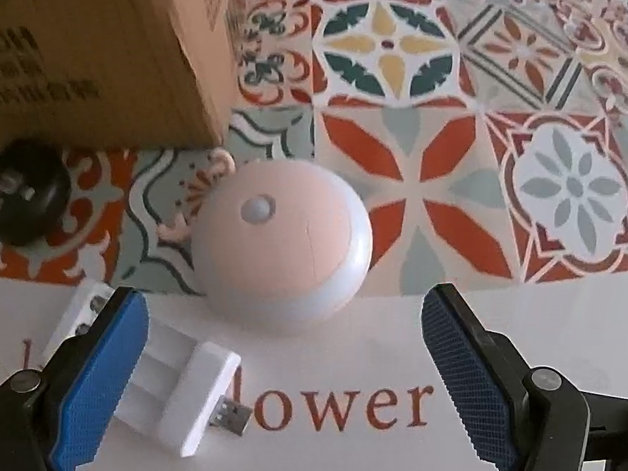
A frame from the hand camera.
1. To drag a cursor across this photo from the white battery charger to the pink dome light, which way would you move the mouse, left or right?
right
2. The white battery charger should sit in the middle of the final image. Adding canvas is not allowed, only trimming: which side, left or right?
right
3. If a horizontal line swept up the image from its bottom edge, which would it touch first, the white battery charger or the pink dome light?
the white battery charger
